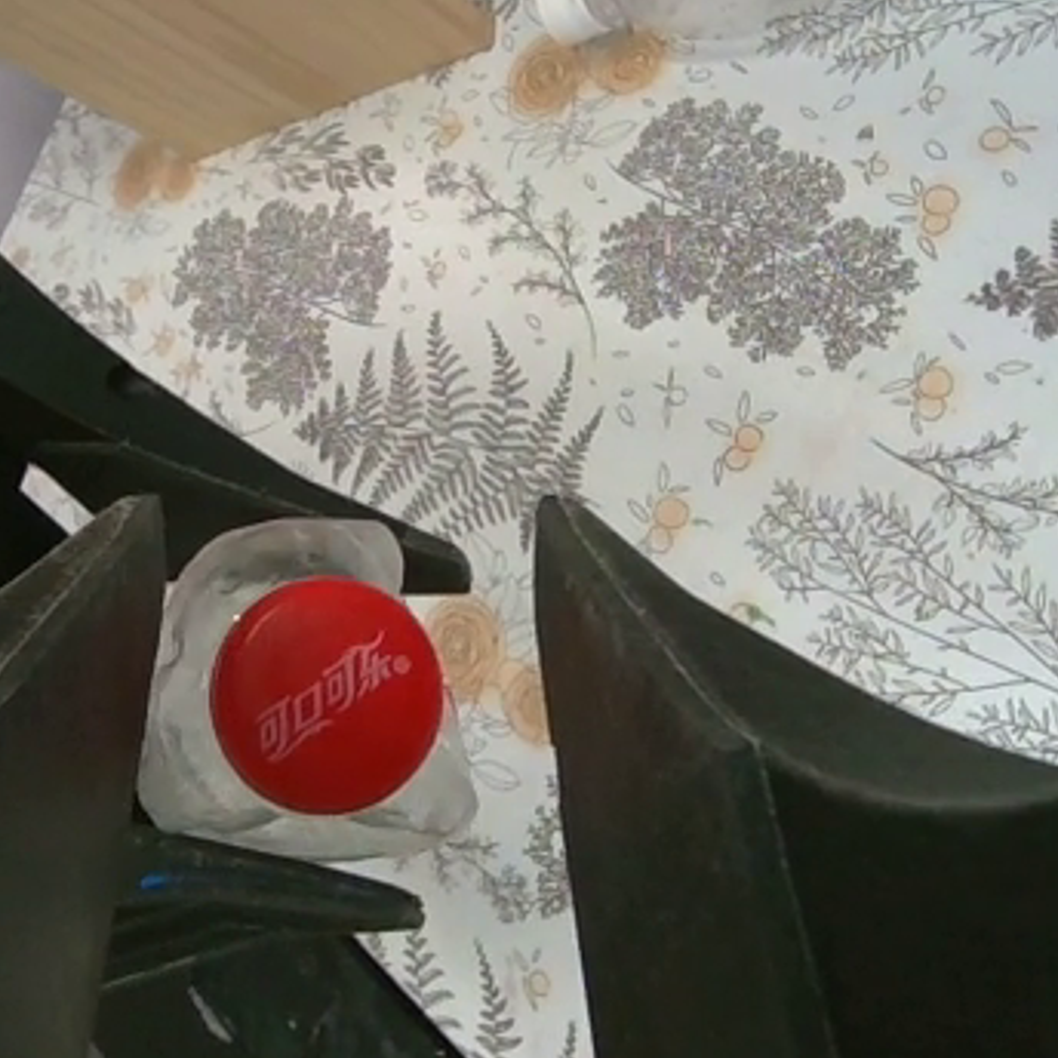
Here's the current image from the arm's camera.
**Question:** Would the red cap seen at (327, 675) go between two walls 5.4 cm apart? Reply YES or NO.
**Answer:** YES.

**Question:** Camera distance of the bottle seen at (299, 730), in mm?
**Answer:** Approximately 154 mm.

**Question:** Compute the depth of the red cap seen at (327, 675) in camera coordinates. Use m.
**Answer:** Approximately 0.155 m.

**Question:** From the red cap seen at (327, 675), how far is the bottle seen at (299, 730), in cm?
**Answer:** Approximately 0.8 cm.

